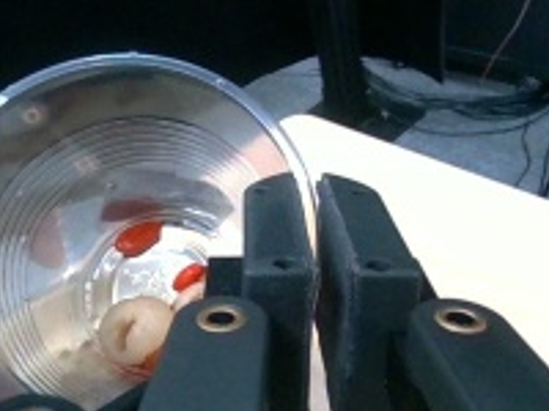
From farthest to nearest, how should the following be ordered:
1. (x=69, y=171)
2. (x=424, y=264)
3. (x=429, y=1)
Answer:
(x=429, y=1)
(x=424, y=264)
(x=69, y=171)

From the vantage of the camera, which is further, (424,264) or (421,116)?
(421,116)

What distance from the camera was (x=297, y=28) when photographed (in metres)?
1.65

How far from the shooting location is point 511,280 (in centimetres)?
42.4

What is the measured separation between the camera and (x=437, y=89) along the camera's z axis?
1684mm

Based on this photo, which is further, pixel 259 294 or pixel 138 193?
pixel 138 193

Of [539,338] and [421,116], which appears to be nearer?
[539,338]

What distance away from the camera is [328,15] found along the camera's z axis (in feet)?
4.79

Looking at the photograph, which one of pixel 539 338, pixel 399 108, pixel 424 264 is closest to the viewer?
pixel 539 338

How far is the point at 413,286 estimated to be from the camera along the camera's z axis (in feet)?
0.26

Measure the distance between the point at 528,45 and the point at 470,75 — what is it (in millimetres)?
227

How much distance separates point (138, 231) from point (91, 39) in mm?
1231

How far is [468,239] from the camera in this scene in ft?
1.51

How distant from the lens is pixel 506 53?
148.2 centimetres

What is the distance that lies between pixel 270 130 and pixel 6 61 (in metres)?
1.23

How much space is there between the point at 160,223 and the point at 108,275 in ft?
0.07

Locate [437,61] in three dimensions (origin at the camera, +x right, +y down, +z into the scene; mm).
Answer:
(400, -355, 1484)

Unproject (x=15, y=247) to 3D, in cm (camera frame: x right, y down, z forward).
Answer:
(-6.5, 1.1, 14.6)

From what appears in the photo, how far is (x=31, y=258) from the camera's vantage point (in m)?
0.15

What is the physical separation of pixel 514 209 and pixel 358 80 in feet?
3.85

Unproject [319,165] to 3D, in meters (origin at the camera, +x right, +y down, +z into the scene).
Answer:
(0.042, -0.038, 0.570)

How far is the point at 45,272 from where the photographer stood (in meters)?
0.16

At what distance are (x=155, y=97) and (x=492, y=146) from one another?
4.909 feet
